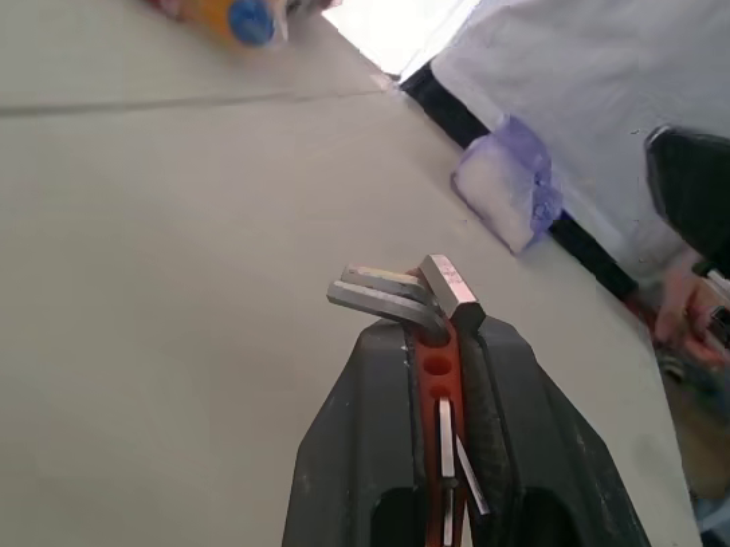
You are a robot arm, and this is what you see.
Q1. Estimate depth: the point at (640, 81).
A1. Roughly 594 millimeters

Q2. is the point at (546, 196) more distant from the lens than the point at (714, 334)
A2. Yep

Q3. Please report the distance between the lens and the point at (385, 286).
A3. Roughly 96 millimeters

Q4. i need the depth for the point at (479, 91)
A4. Roughly 615 millimeters

